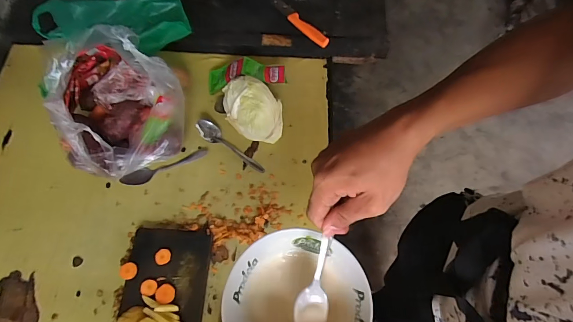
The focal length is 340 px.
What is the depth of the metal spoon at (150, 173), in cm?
68.7
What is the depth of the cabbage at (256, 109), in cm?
70.1
